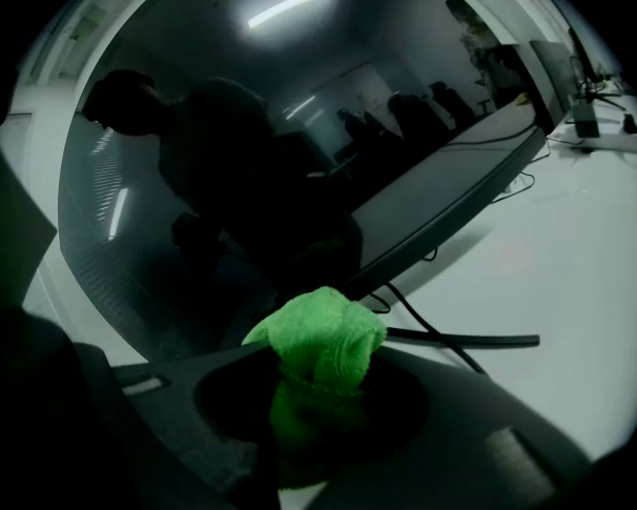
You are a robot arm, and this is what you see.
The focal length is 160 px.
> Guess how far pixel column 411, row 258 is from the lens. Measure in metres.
About 0.094 metres.
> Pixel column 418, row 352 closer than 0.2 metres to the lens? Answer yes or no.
Yes
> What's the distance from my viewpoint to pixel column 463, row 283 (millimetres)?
146 millimetres.
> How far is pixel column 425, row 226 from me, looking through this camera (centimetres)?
8.8 centimetres or so.
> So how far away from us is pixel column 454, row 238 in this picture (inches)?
Maybe 8.0 inches.
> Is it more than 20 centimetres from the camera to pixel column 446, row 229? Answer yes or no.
No
